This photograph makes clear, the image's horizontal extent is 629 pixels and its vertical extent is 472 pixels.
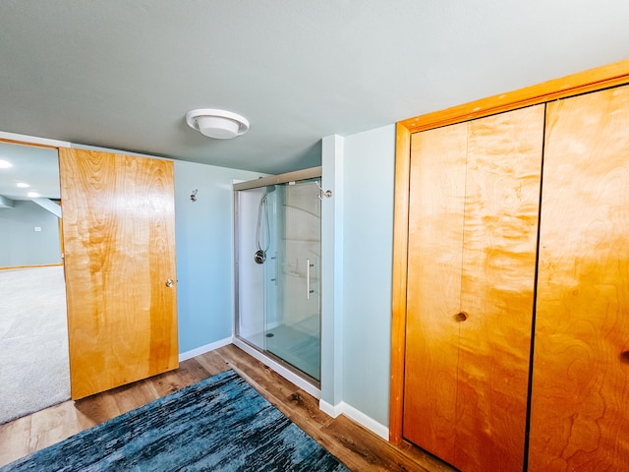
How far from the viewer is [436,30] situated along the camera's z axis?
0.86 metres

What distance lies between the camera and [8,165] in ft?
10.3

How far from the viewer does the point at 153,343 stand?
242 cm

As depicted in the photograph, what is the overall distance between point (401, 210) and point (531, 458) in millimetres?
1443

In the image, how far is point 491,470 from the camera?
142 cm

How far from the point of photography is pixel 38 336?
321cm

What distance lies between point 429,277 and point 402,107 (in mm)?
1022

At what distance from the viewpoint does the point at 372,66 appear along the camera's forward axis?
1.06 meters

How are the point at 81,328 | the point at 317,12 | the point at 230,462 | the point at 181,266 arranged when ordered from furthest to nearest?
the point at 181,266
the point at 81,328
the point at 230,462
the point at 317,12

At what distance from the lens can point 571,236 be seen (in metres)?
1.17

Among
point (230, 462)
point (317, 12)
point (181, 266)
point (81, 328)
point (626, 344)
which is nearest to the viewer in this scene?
point (317, 12)

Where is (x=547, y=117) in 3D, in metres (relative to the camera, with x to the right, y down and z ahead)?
(1.10, -0.56, 1.21)

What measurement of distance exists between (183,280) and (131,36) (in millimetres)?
2379

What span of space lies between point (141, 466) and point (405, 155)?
252 cm

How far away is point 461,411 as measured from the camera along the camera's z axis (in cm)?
151

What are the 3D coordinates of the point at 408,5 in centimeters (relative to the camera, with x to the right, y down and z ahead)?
(28, -69, 76)

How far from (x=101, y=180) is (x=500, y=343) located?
9.99 ft

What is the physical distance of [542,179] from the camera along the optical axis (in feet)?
4.03

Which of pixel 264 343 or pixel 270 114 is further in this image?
pixel 264 343

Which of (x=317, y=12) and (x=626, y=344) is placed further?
(x=626, y=344)

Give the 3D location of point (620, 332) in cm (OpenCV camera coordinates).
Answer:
(130, 41, 108)

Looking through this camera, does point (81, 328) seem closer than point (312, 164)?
Yes

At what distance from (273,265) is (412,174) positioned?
6.40ft
